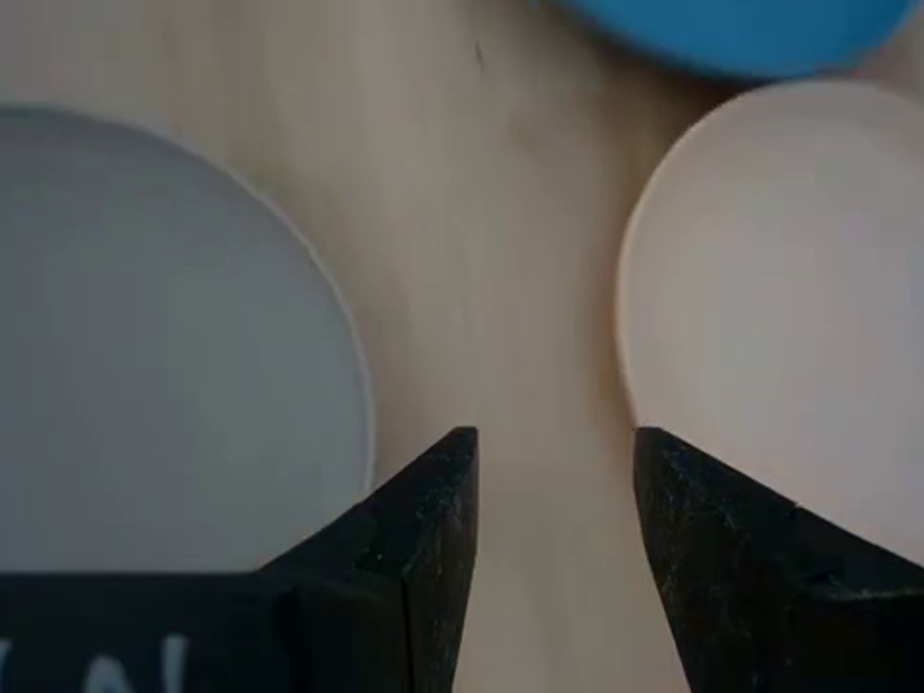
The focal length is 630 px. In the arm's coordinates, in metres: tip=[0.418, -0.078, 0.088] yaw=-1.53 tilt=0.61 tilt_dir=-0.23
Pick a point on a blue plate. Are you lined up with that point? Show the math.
Blue plate: at (769, 39)
Where the gripper would land, going straight down: (491, 480)
Offset right in the picture ≈ 0.102 m
Offset up in the picture ≈ 0.162 m
Picture right, in the arm's axes = (cos(yaw), sin(yaw)) = (cos(-1.53), sin(-1.53)) = (0.041, -0.999)
Picture up, in the arm's axes = (-sin(yaw), cos(yaw)) = (0.999, 0.041)
Move = offset right × picture right + offset up × picture up = 0.102 × (0.041, -0.999) + 0.162 × (0.999, 0.041) = (0.166, -0.095) m
Goal = tip + move = (0.418, -0.078) + (0.166, -0.095) = (0.584, -0.173) m
Distance to move = √(0.166² + (-0.095)²) = 0.191 m
Lined up (within 0.02 m)? 0.191 ≥ 0.02, so no
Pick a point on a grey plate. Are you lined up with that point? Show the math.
Grey plate: at (131, 426)
Where the gripper would land, going straight down: (491, 480)
Offset right in the picture ≈ -0.106 m
Offset up in the picture ≈ 0.014 m
Picture right, in the arm's axes = (cos(yaw), sin(yaw)) = (cos(-1.53), sin(-1.53)) = (0.041, -0.999)
Picture up, in the arm's axes = (-sin(yaw), cos(yaw)) = (0.999, 0.041)
Move = offset right × picture right + offset up × picture up = -0.106 × (0.041, -0.999) + 0.014 × (0.999, 0.041) = (0.010, 0.106) m
Goal = tip + move = (0.418, -0.078) + (0.010, 0.106) = (0.428, 0.028) m
Distance to move = √(0.010² + 0.106²) = 0.106 m
Lined up (within 0.02 m)? 0.106 ≥ 0.02, so no
